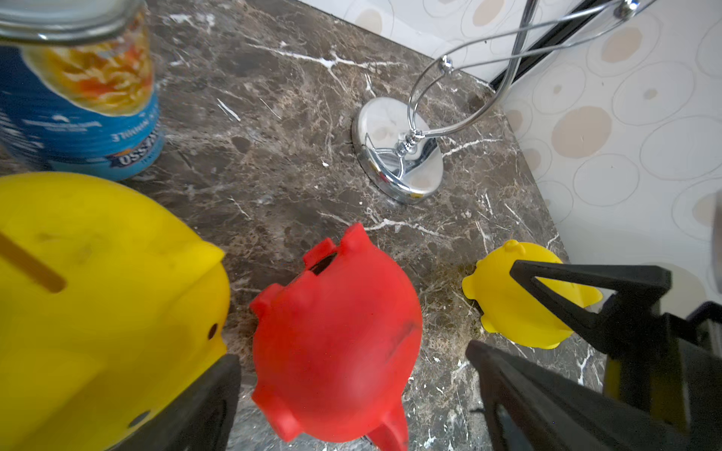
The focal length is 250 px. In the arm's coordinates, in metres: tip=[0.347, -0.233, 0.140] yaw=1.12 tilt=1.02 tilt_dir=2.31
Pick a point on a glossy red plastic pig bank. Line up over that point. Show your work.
Glossy red plastic pig bank: at (335, 313)
Where the gripper would land: (320, 365)
Offset right in the image ~ 0.006 m
Offset up in the image ~ 0.023 m
Image right, in the arm's axes = (cos(yaw), sin(yaw)) = (cos(1.12), sin(1.12)) = (0.436, 0.900)
Image up, in the arm's axes = (-sin(yaw), cos(yaw)) = (-0.900, 0.436)
Move = offset right * image right + offset up * image up = 0.006 * (0.436, 0.900) + 0.023 * (-0.900, 0.436) = (-0.018, 0.015) m
Target = tip + move = (0.347, -0.233) + (-0.018, 0.015) = (0.329, -0.218) m
Distance to move = sqrt((-0.018)**2 + 0.015**2) = 0.023 m
Lined up already (within 0.02 m)? 0.023 >= 0.02, so no
